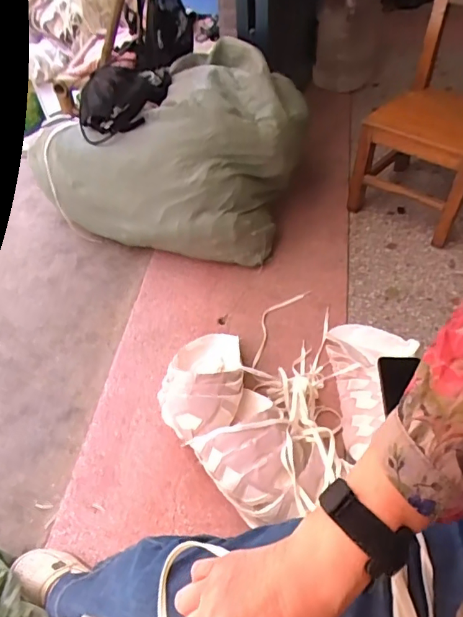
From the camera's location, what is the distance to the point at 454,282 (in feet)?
3.84

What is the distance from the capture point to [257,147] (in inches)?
42.47

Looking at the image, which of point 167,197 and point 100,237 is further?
point 100,237

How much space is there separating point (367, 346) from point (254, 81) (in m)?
0.64

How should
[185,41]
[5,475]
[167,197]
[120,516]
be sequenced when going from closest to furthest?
[120,516] → [5,475] → [167,197] → [185,41]

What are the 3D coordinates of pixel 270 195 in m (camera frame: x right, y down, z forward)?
(0.099, -0.285, 1.203)

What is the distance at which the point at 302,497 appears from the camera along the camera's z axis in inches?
28.51

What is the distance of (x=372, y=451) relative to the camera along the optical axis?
1.003 ft

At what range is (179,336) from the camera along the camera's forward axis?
1104 millimetres

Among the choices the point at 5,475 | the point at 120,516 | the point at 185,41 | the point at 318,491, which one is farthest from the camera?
the point at 185,41

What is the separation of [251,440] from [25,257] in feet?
2.87

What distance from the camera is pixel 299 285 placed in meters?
1.18

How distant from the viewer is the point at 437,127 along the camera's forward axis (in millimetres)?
1119

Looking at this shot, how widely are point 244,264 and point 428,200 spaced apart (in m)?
0.48

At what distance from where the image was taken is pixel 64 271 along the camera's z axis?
1251mm

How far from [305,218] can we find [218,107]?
0.40 metres

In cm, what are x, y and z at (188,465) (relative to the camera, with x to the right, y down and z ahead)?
(-8.0, 29.7, 90.5)

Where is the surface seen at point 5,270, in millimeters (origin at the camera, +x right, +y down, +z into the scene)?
(-616, -103, 1305)

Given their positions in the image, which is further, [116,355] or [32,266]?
[32,266]

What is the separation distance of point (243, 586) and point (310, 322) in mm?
826

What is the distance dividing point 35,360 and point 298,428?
0.64m

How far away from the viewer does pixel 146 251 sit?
1.27m

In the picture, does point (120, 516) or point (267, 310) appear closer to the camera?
point (120, 516)
